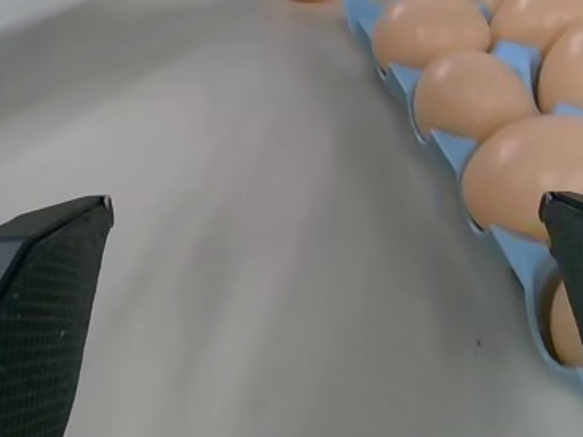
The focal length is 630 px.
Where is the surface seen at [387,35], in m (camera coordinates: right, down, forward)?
(0.040, -0.076, 0.257)

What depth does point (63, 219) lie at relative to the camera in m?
0.087

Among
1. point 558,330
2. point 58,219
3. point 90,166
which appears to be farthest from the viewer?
point 90,166

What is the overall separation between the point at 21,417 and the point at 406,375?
5.37 inches

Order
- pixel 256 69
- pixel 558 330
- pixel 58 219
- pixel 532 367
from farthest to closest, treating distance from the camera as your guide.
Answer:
pixel 256 69 > pixel 532 367 > pixel 558 330 > pixel 58 219

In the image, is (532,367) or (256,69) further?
(256,69)

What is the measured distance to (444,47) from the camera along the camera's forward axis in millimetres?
251

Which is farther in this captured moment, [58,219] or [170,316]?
[170,316]

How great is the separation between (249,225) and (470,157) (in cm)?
8.3

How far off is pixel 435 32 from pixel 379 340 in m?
0.129

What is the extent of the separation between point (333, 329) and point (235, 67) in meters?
0.165

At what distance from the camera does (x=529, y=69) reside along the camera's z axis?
24.4 centimetres

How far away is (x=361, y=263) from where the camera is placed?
222 millimetres

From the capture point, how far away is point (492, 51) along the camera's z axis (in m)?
0.253

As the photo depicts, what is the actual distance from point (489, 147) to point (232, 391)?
0.351 feet

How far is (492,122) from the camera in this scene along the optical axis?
215mm

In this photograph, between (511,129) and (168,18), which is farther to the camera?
(168,18)

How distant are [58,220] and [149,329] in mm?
124

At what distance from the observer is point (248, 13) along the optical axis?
14.12 inches

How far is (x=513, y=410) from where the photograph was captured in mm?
181

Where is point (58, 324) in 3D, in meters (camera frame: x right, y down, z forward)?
(-0.030, 0.013, 0.082)

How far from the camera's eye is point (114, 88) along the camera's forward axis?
12.07 inches

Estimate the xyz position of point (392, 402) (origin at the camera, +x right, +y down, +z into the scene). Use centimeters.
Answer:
(2.9, 5.2, 18.4)
